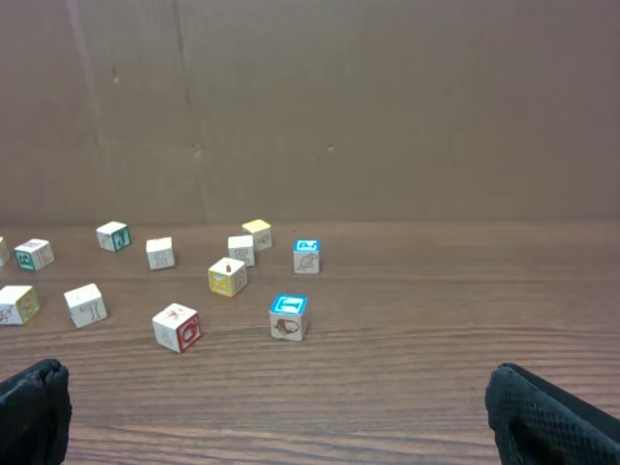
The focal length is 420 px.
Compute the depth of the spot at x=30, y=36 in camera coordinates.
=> about 54.3 centimetres
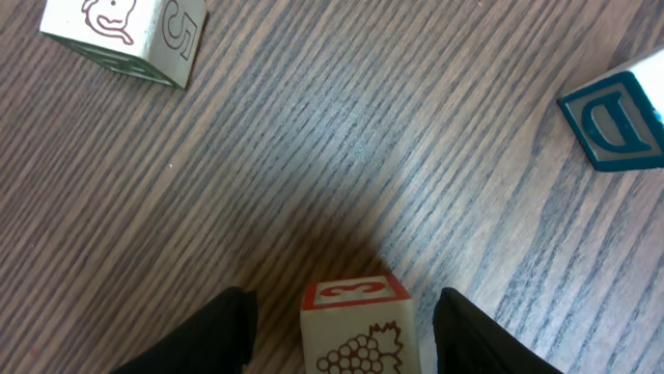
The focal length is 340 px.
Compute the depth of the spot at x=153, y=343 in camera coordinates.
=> about 11.6 centimetres
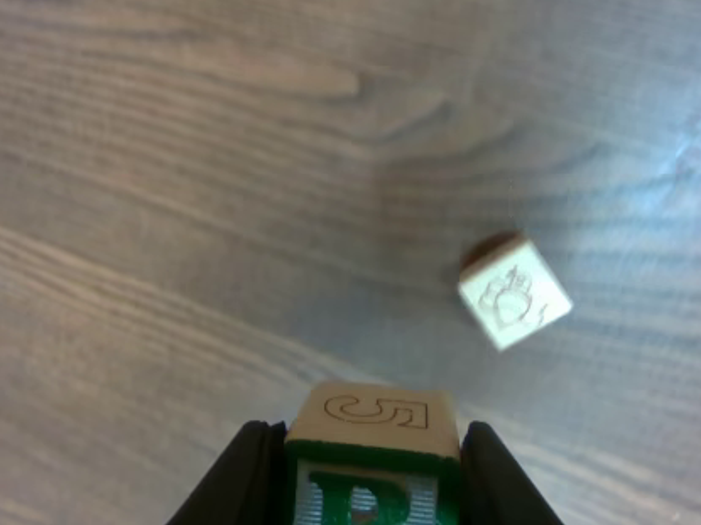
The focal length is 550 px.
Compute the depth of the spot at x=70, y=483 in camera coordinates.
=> about 30.8 centimetres
